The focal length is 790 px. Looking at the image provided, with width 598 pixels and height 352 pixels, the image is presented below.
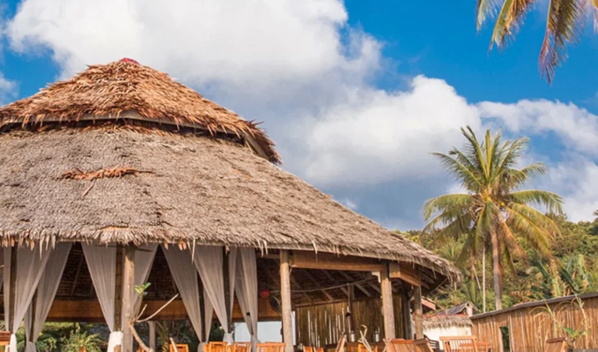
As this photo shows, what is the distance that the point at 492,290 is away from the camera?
4610 centimetres

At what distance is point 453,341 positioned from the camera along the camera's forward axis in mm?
23532

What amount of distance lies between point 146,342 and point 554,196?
18187mm

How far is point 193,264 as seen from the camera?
1212cm

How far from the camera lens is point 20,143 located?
1432 cm

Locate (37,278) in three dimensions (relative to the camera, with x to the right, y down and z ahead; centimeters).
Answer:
(-385, 151, 1149)

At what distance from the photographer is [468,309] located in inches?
1501

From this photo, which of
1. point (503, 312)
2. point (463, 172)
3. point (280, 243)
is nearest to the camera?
point (280, 243)

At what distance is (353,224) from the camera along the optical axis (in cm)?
1339

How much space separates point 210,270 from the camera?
1239cm

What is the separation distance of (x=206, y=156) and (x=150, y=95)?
76.7 inches

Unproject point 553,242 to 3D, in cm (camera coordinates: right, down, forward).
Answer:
(1043, 271, 3371)

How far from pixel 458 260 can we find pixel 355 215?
761 inches

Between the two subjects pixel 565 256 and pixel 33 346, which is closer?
pixel 33 346

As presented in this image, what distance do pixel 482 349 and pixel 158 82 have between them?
8.52 meters

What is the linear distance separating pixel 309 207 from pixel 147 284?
3815 mm

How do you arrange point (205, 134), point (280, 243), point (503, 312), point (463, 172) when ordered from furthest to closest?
point (463, 172) → point (503, 312) → point (205, 134) → point (280, 243)

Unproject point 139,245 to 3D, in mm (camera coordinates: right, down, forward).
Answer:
(-2198, 964, 10846)

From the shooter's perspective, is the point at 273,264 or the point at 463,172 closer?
the point at 273,264

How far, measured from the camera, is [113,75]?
622 inches

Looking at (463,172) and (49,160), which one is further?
(463,172)

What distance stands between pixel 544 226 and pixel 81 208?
76.9ft

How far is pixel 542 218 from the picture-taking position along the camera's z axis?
30976mm
